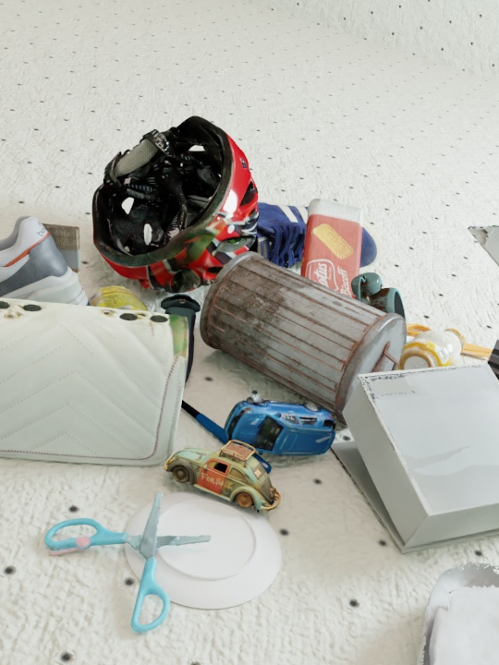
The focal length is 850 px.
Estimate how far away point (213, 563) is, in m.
0.721
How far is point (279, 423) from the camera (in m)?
0.815
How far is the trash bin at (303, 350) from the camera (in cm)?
93.7
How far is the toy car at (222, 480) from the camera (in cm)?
78.0
